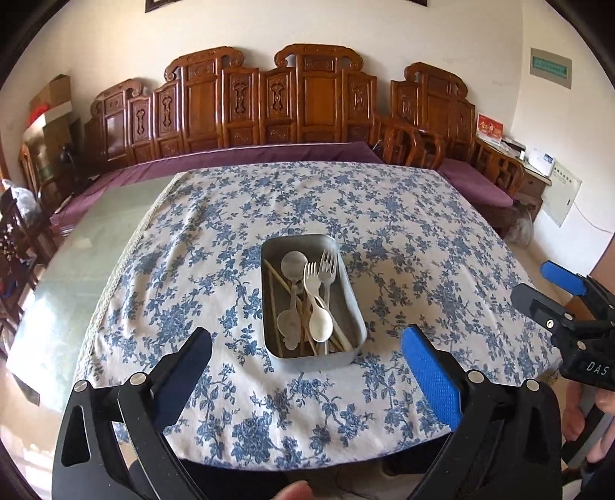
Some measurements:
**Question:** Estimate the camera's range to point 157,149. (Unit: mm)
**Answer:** 1189

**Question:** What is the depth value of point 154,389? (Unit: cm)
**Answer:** 6.3

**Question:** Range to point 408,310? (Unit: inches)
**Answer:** 13.9

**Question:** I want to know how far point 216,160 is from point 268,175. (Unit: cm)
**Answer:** 59.9

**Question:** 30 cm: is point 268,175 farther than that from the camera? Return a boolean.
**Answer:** true

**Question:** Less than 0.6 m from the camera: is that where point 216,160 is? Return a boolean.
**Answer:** false

